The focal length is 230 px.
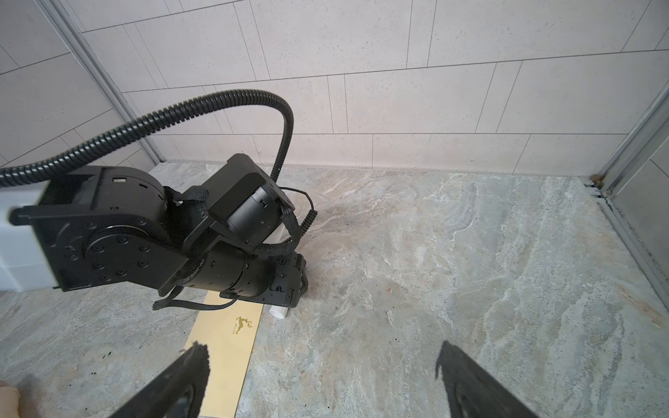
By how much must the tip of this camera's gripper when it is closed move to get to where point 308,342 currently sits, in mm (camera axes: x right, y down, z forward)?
(-19, 107, 244)

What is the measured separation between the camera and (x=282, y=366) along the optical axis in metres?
0.324

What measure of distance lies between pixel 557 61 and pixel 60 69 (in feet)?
3.508

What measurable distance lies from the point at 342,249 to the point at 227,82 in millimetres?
483

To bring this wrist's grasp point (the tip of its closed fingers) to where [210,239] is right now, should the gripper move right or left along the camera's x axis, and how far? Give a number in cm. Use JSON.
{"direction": "left", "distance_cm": 9.6}

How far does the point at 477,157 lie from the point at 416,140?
0.139 meters

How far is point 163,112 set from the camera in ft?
0.447

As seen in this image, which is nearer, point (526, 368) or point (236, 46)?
point (526, 368)

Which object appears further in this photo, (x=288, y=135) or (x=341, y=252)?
(x=341, y=252)

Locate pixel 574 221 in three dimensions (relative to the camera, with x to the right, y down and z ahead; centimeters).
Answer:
(43.3, -0.8, 40.3)

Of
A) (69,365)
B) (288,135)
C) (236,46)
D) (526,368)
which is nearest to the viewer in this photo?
(288,135)

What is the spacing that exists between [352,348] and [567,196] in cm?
48.1

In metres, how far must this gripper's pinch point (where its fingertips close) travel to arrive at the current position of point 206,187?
0.175

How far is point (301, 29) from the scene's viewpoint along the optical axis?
46.3 cm

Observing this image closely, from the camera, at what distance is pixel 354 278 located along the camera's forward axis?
39.5 centimetres

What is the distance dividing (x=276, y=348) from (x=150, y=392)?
0.300m

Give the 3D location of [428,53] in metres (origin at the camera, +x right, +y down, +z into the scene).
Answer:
(0.194, -0.295, 0.429)

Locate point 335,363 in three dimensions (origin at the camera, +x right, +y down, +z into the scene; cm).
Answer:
(1.8, 17.4, 31.6)

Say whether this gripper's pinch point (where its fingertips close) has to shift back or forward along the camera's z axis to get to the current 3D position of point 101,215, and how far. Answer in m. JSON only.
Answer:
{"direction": "forward", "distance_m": 0.049}

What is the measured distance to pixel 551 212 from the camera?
1.383 feet

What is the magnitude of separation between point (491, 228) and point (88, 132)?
1.011 m

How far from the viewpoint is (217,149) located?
732 millimetres

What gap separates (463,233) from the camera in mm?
420

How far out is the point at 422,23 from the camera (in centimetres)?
40.4

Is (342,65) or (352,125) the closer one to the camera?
(342,65)

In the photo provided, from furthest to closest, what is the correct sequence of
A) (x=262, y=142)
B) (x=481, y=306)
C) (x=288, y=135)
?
1. (x=262, y=142)
2. (x=481, y=306)
3. (x=288, y=135)

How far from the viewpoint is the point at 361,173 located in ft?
1.895
